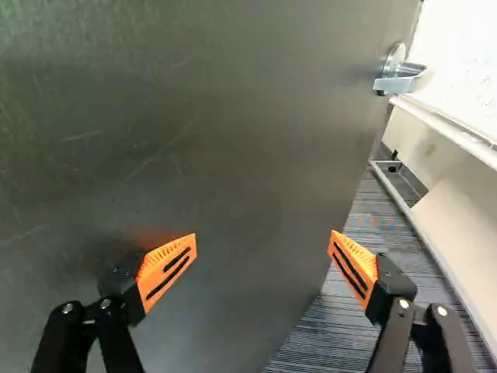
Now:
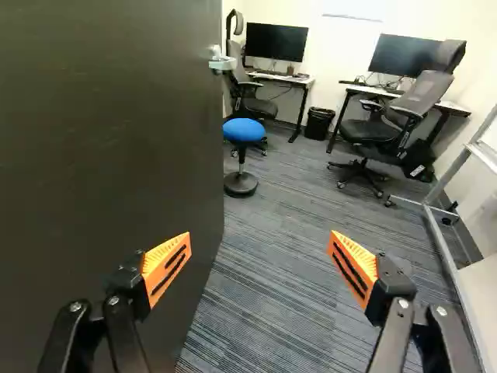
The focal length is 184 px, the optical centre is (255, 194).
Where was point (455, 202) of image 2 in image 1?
[395, 150]
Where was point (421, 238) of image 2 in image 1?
[375, 191]
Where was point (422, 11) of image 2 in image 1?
out of view
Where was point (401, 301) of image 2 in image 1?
on the gripper
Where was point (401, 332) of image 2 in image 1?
on the gripper
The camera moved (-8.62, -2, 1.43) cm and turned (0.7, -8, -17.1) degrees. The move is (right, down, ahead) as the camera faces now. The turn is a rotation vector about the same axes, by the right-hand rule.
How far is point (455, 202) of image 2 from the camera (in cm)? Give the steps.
Same point in image 1: (395, 150)
Lens distortion: too large to triangulate
Depth ≈ 158.9 cm
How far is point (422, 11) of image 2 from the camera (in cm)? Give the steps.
Same point in image 1: out of view, so can't triangulate
Depth ≈ 187.4 cm
